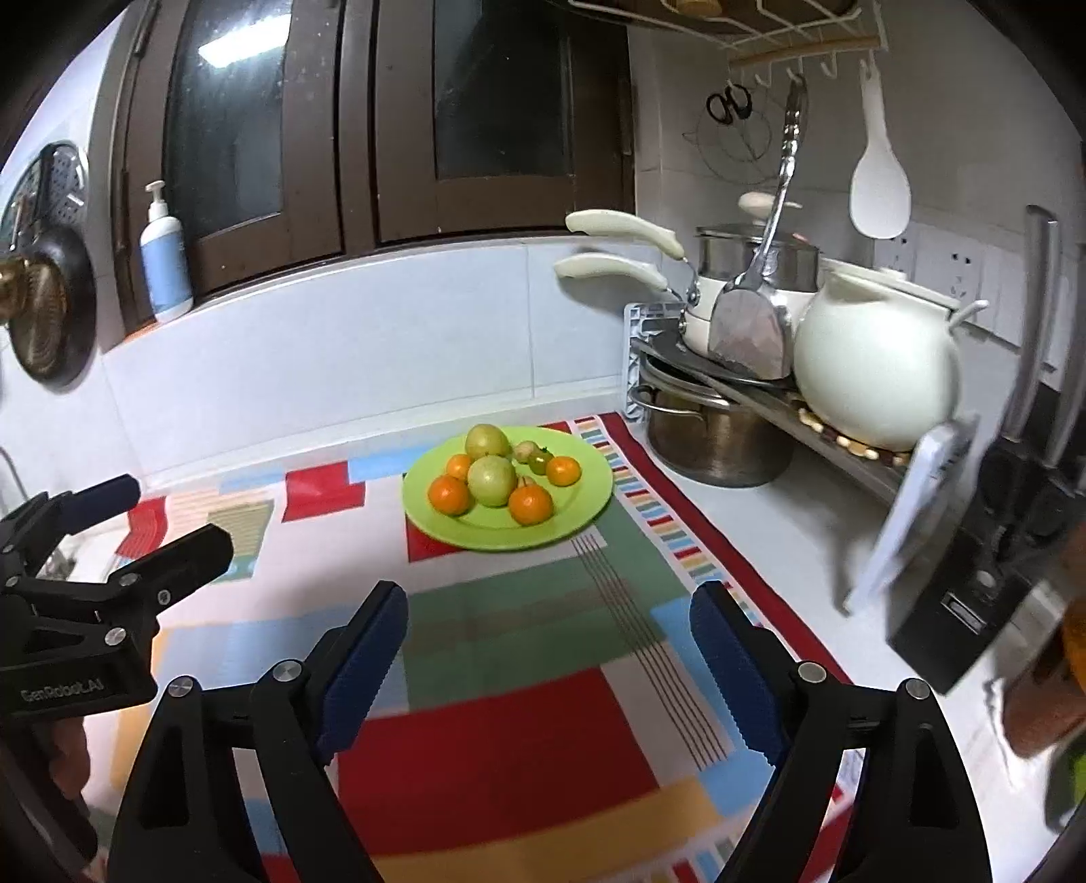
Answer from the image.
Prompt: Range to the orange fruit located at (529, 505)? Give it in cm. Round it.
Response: Approximately 37 cm.

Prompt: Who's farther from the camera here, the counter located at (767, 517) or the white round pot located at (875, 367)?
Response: The counter.

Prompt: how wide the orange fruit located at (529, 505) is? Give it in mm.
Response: Approximately 40 mm.

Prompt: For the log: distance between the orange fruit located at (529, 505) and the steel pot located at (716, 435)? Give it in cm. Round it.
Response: Approximately 21 cm.

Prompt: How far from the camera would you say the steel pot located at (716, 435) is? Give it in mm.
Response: Approximately 410 mm.

